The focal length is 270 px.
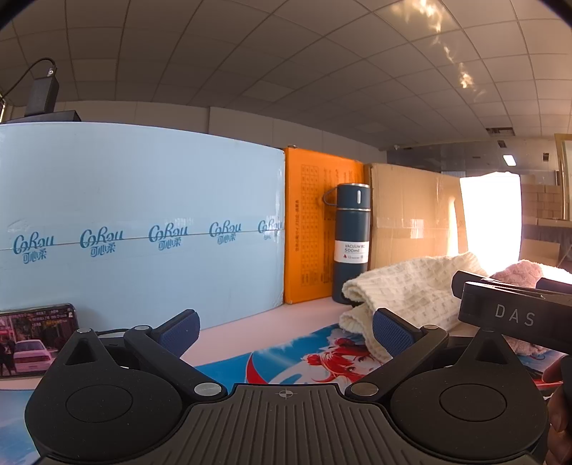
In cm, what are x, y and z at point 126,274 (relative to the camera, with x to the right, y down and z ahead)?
(-19.1, 3.2, 27.6)

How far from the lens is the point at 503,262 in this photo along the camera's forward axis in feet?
1.587

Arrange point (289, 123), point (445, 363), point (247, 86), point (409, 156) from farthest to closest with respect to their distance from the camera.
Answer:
point (409, 156) > point (289, 123) > point (247, 86) > point (445, 363)

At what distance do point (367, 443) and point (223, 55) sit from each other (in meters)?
2.948

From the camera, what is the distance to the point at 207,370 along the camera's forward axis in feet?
0.850

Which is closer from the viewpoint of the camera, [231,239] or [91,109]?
[231,239]

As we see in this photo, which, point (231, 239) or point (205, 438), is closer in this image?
point (205, 438)

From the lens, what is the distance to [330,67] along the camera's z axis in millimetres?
2440

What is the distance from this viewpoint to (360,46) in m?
1.988

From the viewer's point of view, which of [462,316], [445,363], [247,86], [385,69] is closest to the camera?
[445,363]

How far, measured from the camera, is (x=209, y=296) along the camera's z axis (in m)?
0.367

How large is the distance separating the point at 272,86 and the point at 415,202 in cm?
303.8

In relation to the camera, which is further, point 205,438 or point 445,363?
point 445,363

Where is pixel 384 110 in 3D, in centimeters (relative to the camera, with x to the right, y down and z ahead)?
(144.9, -205.0, 342.8)

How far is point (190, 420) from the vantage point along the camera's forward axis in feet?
0.156

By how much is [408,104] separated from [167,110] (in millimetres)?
3355

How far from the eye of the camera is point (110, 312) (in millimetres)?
261

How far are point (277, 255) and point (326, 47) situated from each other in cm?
258.5

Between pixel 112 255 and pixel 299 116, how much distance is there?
4.200 m

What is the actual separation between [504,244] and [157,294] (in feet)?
2.339

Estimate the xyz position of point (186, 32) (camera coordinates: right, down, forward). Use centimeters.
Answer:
(-89.7, -190.4, 166.1)

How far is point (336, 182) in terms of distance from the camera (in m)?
0.525

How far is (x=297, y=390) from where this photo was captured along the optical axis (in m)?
0.061
